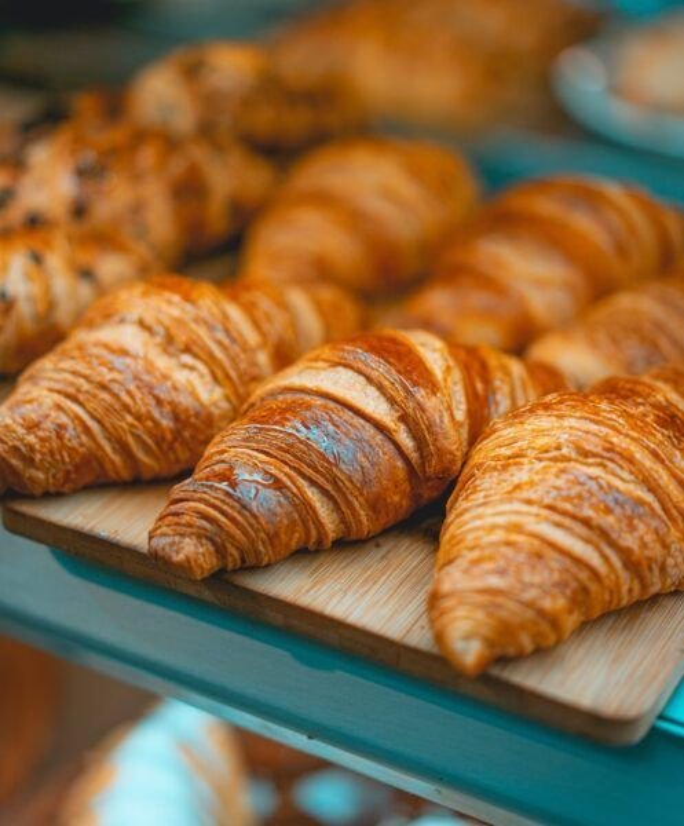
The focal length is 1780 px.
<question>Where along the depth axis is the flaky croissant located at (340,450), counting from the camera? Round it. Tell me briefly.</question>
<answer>In this image, the depth of the flaky croissant located at (340,450) is roughly 54 cm.</answer>
